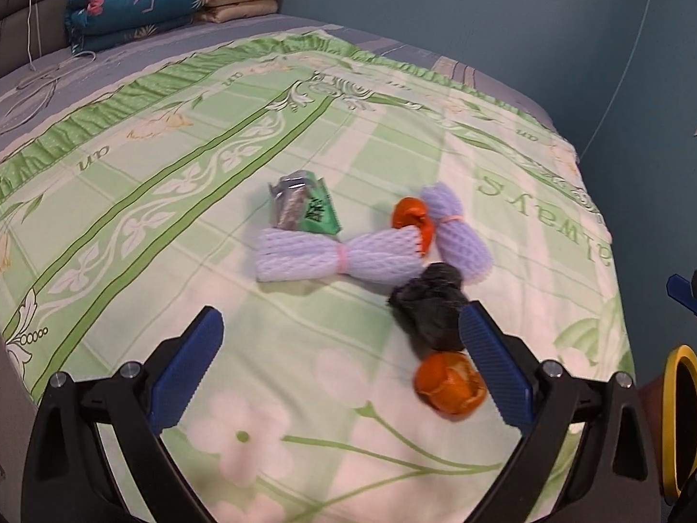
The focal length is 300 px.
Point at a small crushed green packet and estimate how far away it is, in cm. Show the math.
Location: (302, 206)
Endpoints: (271, 206), (331, 201)
Span in the image = √((331 - 271)² + (206 - 201)²) = 60 px
Physical span ≈ 6.2 cm
Distance = focal length · physical span / span in the image = 300 · 6.2 / 60 = 31.0 cm
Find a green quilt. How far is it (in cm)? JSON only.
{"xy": [125, 215], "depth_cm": 26.5}
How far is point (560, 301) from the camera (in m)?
0.297
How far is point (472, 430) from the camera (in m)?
0.180
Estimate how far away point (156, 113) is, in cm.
43.5
